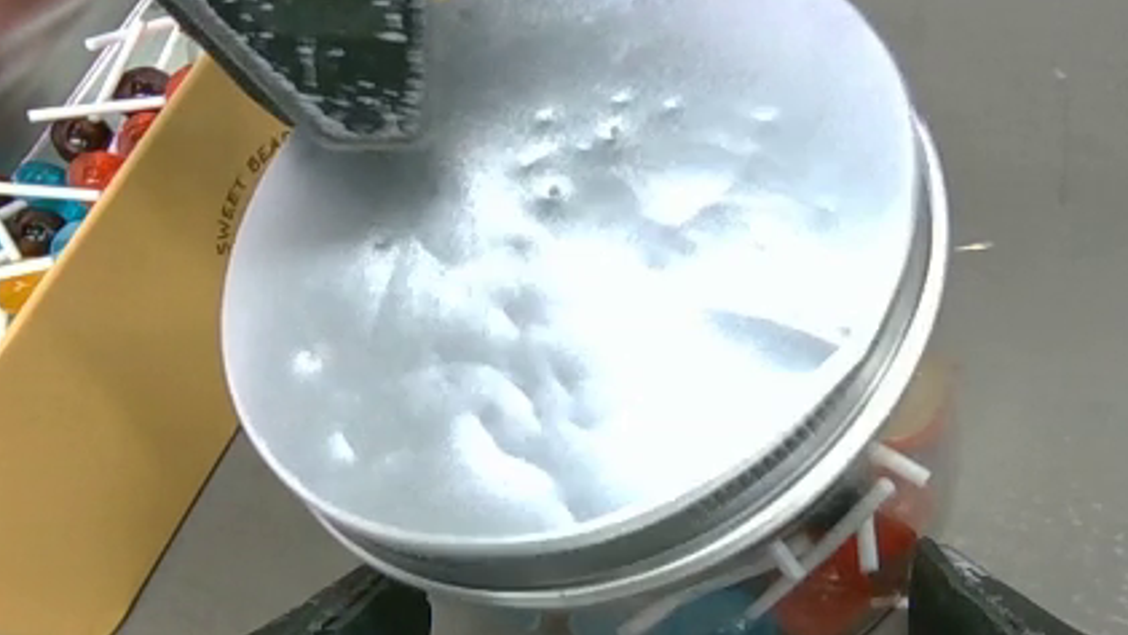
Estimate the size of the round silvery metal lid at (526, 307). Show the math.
Actual size ~ 7.7 cm
Edge pixels: (315, 504), (850, 9)
Size in the image = sqrt((850 - 315)**2 + (504 - 9)**2) = 729 px
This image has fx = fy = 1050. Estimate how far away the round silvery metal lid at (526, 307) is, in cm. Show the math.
Depth = focal length * actual size / size in the image = 1050 * 7.7 / 729 = 11.1 cm
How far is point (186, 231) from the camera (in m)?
0.185
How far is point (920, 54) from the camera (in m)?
0.194
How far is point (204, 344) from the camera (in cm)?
19.6
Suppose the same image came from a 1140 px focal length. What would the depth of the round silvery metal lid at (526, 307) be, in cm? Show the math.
Depth = focal length * actual size / size in the image = 1140 * 7.7 / 729 = 12.0 cm
